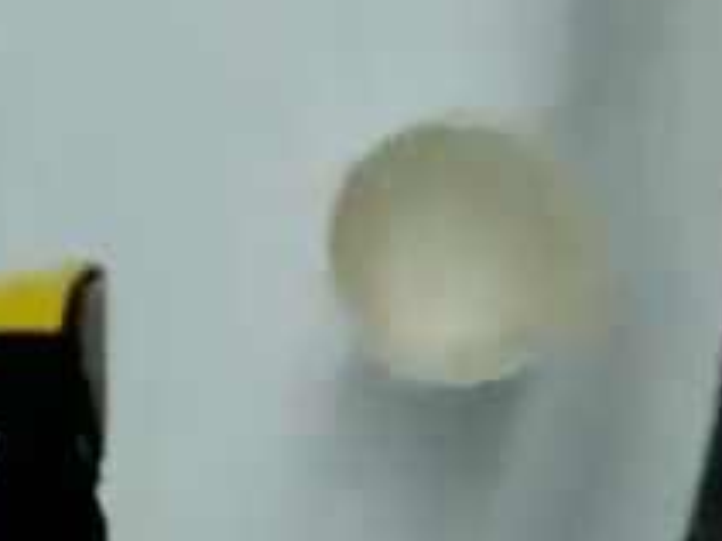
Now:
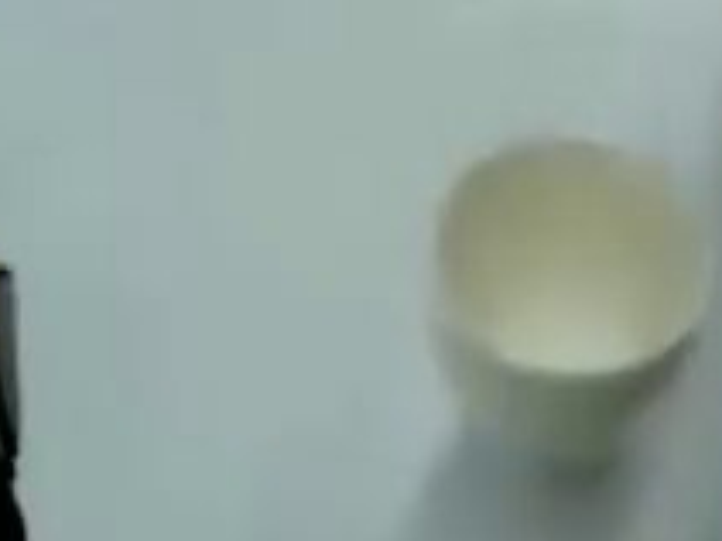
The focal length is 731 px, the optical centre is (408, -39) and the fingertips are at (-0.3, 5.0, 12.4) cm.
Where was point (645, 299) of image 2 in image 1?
[527, 283]
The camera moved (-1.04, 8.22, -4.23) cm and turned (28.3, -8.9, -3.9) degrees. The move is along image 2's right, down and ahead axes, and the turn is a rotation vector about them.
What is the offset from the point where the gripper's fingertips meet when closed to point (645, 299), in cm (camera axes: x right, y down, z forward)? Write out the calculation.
Same point in image 1: (527, 283)
Lens distortion: significant, but it mostly cancels in the depth
Corrected for the turn = (527, 283) rotated by (-28.3, 8.9, 3.9) degrees = (692, 958)
Disparity in y = 958 - 299 = 659 px
Pixels from centre = 958 - (-39) = 997 px
Depth = (focal length * move down - pixels from centre * move ahead) / disparity = (731 * 8.22 - 997 * (-4.23)) / 659 = (6008.82 - (-4217.31)) / 659 = 10226.13 / 659 = 15.5 cm
Right of the camera ~ 5.7 cm
Down from the camera ~ 8.1 cm
Offset = (right, down, depth) - fingertips = (5.7, 8.1, 15.5) - (-0.3, 5.0, 12.4) = (6.0, 3.1, 3.1) cm
Between the fingers? no
